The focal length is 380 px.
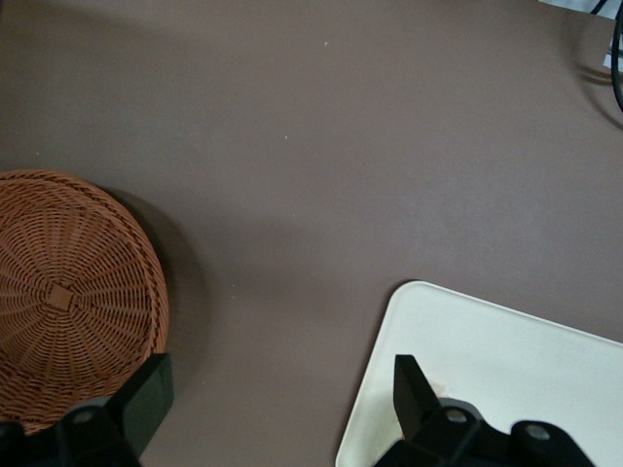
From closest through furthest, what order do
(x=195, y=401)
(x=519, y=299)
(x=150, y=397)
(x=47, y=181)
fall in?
(x=150, y=397) → (x=47, y=181) → (x=519, y=299) → (x=195, y=401)

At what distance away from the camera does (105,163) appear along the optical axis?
0.446 meters

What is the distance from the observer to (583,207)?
0.417 meters

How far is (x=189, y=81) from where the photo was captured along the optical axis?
0.433 metres

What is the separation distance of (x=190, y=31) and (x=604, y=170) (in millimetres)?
489

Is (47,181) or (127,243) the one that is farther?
(127,243)

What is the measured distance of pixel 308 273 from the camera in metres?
0.442

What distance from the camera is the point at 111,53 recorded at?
436mm

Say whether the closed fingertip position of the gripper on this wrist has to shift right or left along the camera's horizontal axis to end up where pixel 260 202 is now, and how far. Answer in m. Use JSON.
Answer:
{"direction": "left", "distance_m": 0.050}

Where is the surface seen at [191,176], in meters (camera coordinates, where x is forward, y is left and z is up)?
(0.441, 0.144, 0.073)

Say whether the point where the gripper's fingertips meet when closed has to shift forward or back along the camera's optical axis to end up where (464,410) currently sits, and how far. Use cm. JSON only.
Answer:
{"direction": "back", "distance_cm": 5.9}

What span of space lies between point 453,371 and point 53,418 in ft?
1.513

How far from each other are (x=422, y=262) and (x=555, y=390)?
0.214m

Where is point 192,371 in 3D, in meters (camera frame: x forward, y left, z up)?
(0.459, 0.149, -0.162)

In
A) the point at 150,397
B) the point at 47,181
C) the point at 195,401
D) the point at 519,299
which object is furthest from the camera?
the point at 195,401

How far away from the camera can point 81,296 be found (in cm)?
44.0

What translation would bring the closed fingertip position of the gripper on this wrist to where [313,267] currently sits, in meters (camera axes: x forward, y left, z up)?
(0.278, -0.012, 0.019)

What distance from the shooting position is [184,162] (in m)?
0.440

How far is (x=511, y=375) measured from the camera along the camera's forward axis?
1.425 ft

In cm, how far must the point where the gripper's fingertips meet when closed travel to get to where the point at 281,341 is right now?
29.7

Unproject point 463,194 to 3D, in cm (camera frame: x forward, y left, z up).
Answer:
(42.4, -16.9, 5.0)

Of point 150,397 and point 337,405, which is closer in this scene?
point 150,397

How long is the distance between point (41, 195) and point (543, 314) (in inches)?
22.90

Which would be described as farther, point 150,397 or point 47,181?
point 47,181

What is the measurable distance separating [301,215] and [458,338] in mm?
231

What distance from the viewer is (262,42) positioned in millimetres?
425

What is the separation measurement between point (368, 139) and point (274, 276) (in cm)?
19.1
